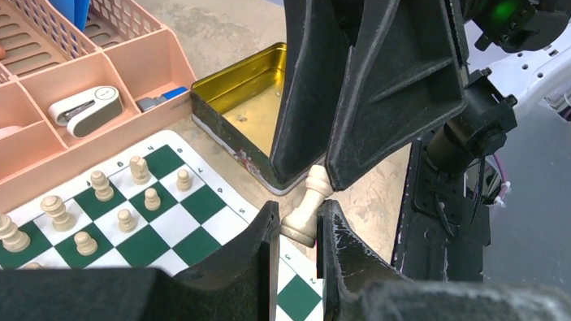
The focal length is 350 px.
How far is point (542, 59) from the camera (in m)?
0.38
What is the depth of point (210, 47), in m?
0.55
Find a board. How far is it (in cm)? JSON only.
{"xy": [203, 215], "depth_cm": 38.1}
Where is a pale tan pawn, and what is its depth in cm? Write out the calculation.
Position in the image: (298, 223)
Edges: (295, 239), (321, 166)
Apparent span = sqrt((321 - 295)**2 + (239 - 166)**2) = 77 px
Physical span ~ 3.0 cm
Distance from the camera = focal length * physical span / apparent span = 350 * 3.0 / 77 = 13.6 cm
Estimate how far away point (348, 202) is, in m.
0.45
